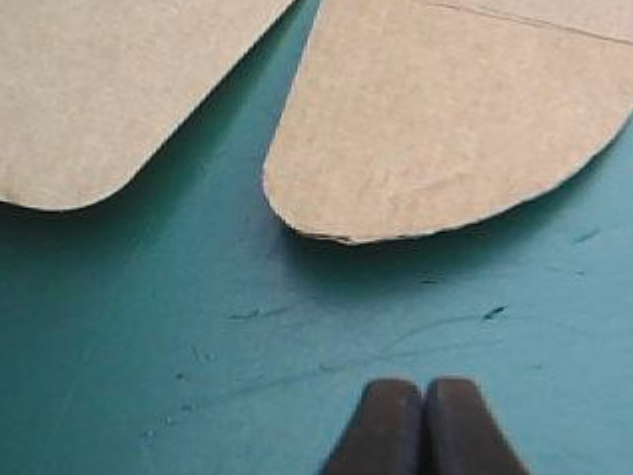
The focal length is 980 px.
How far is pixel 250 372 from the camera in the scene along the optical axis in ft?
0.807

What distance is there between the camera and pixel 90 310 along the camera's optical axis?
10.01 inches

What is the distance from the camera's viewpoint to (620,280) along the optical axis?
0.247 meters

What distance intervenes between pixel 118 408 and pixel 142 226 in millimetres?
47

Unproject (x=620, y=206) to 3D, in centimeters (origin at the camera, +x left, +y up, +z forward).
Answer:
(-8.0, 0.8, 25.3)

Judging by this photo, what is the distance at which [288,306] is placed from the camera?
9.88 inches

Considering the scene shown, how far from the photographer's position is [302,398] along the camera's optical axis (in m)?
0.243

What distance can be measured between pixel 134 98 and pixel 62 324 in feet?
0.199

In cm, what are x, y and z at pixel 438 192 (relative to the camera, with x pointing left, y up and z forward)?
(-3.1, 1.1, 24.6)

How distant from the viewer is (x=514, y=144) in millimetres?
253

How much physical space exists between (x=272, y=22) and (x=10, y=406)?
12.0cm

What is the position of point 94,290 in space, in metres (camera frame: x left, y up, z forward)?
(0.055, -0.013, 0.256)

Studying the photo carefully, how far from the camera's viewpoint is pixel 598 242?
250 mm

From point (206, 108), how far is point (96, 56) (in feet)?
0.105

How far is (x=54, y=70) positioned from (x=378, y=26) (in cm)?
8.8

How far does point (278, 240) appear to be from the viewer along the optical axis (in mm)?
258

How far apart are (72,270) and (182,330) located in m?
0.033

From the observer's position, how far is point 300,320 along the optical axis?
24.9 cm
